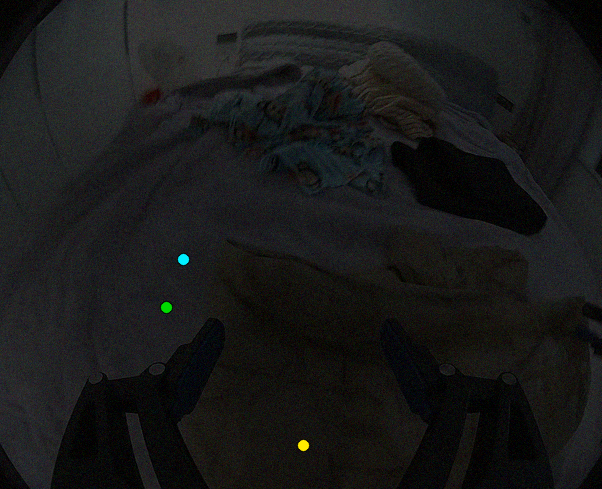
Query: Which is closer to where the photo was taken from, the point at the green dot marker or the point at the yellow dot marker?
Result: The point at the yellow dot marker
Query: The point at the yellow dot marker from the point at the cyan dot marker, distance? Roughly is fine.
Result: 26 cm
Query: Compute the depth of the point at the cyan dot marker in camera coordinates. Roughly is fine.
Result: 28 cm
